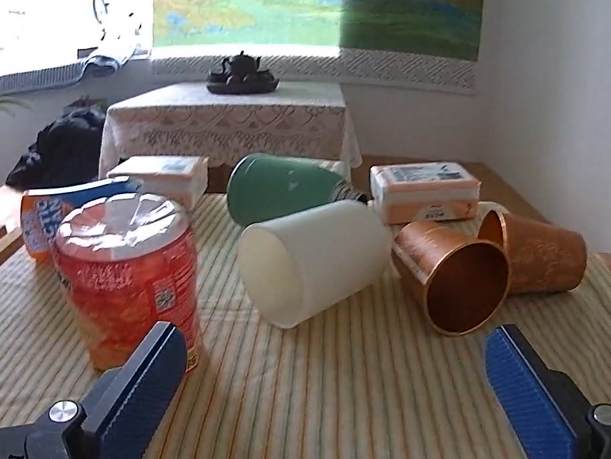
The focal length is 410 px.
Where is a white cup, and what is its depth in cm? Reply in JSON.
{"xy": [304, 261], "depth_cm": 25.8}
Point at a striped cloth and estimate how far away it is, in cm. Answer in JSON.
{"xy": [341, 453], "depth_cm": 19.1}
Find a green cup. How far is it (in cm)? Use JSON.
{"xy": [267, 185], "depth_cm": 37.5}
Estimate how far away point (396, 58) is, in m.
1.680
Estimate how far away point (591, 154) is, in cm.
103.7
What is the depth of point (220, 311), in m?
0.298
